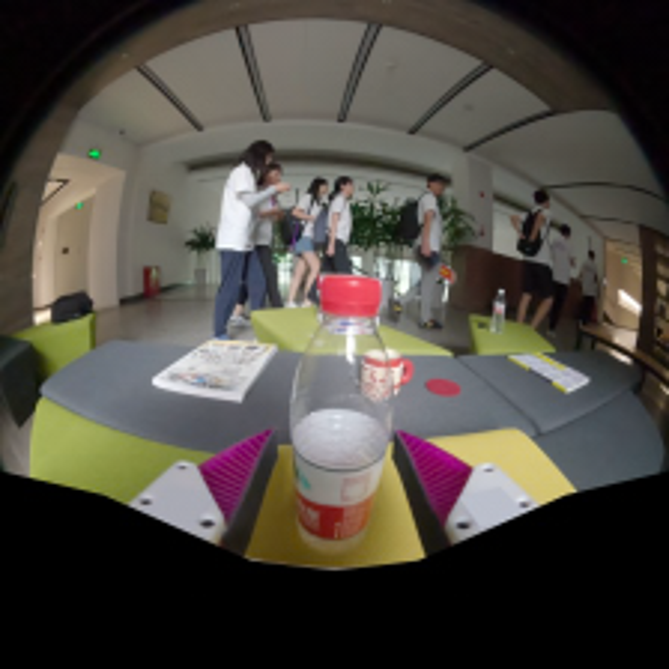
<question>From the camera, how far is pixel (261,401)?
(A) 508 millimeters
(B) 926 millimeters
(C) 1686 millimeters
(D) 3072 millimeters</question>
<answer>A</answer>
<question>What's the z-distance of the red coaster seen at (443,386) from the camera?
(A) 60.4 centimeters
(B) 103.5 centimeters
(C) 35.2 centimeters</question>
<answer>A</answer>
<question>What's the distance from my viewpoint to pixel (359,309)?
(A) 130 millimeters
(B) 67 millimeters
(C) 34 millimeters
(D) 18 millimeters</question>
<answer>A</answer>
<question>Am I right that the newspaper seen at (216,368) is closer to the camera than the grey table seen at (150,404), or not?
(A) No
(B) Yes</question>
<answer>A</answer>
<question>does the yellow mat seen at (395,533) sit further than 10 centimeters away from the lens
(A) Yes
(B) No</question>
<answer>A</answer>
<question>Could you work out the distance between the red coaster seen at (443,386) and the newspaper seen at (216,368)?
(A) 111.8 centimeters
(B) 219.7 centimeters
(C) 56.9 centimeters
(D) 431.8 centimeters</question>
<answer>C</answer>
